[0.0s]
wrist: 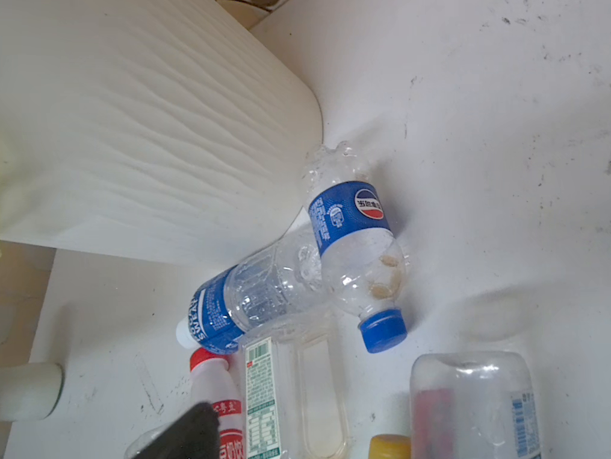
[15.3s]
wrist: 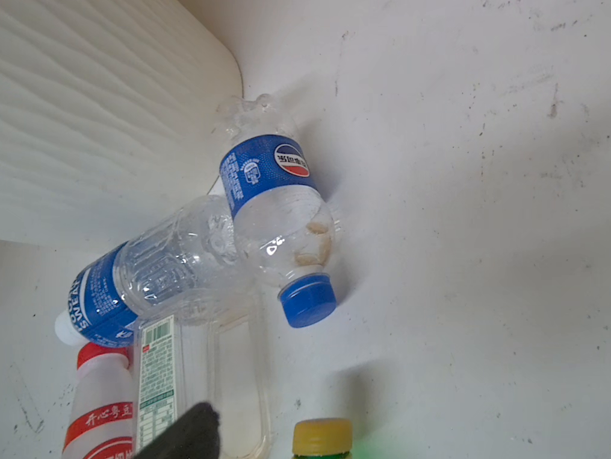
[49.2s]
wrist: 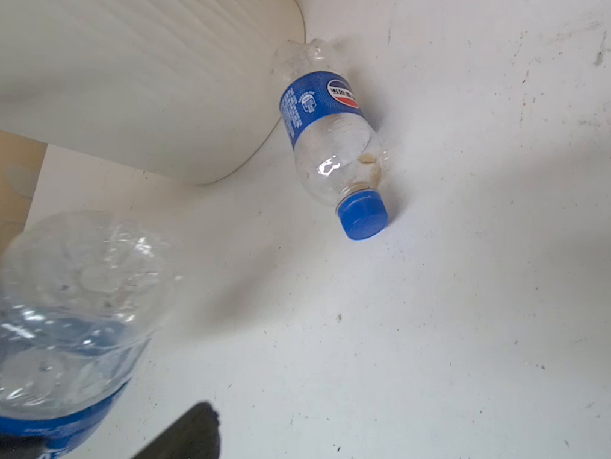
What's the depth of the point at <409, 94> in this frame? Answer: 29.6 cm
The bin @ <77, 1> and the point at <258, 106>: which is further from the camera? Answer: the point at <258, 106>
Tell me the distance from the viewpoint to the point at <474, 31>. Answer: 26.8 cm
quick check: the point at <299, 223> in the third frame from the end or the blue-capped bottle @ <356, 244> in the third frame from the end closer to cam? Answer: the blue-capped bottle @ <356, 244> in the third frame from the end
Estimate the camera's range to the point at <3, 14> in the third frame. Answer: 27.1 cm
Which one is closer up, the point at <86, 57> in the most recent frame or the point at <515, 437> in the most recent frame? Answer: the point at <515, 437> in the most recent frame
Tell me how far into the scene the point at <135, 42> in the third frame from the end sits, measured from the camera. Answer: 28.8 cm
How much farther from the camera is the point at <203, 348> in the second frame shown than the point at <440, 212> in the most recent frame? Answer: 3.9 cm
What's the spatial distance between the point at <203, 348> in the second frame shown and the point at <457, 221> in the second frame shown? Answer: 18.0 cm
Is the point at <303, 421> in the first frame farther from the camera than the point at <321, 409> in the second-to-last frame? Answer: yes
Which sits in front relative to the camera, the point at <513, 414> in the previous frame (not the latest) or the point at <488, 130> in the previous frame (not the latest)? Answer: the point at <513, 414> in the previous frame (not the latest)
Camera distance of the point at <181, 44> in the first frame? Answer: 31.2 cm
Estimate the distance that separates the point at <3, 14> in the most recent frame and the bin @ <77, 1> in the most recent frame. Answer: 3.6 cm
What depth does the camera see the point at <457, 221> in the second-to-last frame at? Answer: 23.6 cm
